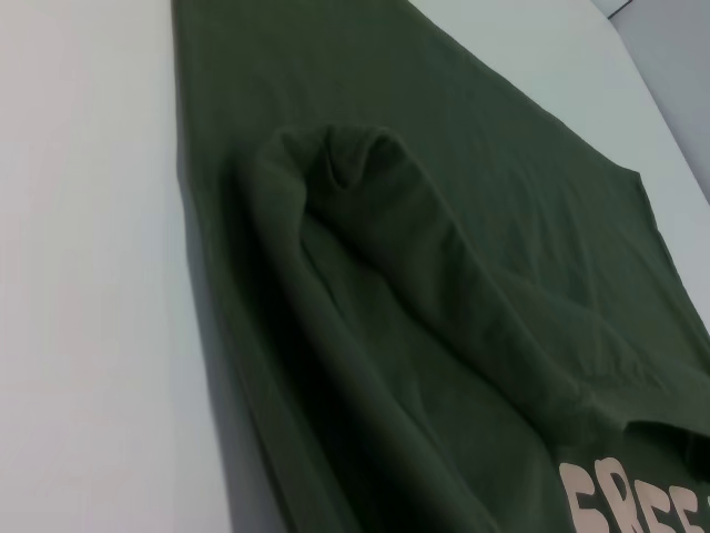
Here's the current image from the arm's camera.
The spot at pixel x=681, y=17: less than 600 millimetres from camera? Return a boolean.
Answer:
false
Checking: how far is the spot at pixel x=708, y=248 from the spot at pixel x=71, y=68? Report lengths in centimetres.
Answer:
Around 72.1 centimetres.
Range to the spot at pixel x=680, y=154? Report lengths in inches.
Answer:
I'd estimate 36.0 inches.
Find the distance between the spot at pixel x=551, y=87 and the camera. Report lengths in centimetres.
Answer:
Roughly 63.5 centimetres from the viewpoint.
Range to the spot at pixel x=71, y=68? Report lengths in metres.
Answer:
It's 0.235 metres away.
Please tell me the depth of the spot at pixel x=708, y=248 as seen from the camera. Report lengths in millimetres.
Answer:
Roughly 757 millimetres from the viewpoint.
